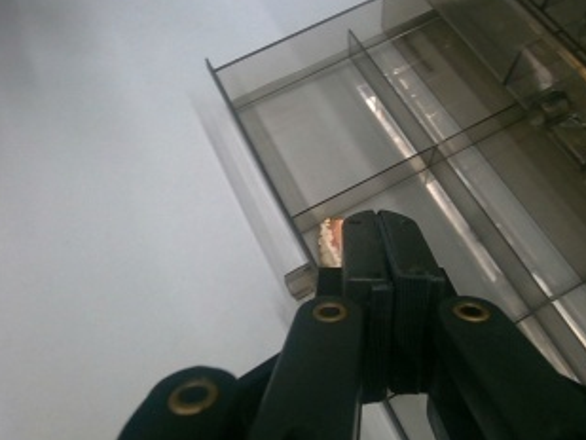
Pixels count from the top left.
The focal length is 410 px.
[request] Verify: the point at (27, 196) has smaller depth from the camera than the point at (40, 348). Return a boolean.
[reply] False
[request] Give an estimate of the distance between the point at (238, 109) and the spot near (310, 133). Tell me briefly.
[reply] roughly 3.9 centimetres
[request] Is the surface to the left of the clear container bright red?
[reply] No, that surface is a pale white or light grey.
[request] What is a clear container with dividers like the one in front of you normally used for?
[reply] It is normally used for storing small items and keeping them sorted in separate compartments.
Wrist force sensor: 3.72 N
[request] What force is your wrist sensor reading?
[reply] My wrist force sensor is reading 3.72 N.
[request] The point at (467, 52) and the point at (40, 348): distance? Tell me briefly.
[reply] About 22.9 centimetres, straight-line.
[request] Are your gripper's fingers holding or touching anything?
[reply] I can't tell for certain, but a small orange and cream item is visible right beside my closed fingertips.
